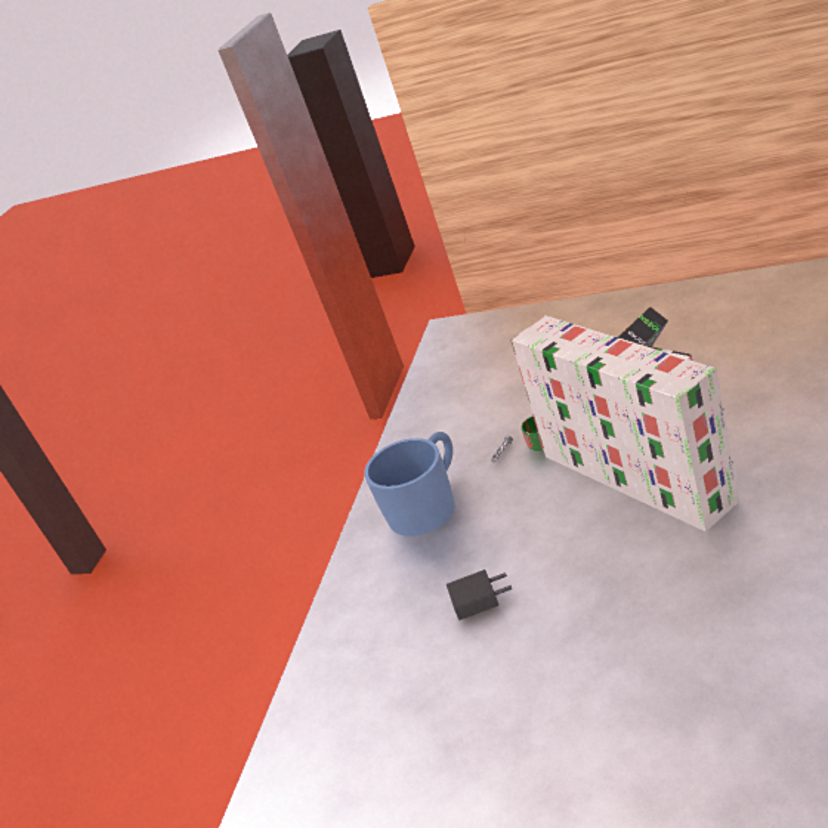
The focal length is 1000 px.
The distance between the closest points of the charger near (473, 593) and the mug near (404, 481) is 103 mm.
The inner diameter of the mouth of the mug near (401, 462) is 75 mm.
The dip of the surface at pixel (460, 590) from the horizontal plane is 0 deg.
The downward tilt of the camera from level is 32 deg.
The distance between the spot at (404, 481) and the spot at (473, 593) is 209 mm.
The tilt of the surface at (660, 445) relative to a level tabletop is 90 deg.
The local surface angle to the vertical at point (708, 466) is 0 deg.
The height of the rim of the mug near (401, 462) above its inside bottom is 65 mm.
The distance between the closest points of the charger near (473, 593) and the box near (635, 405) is 153 mm.
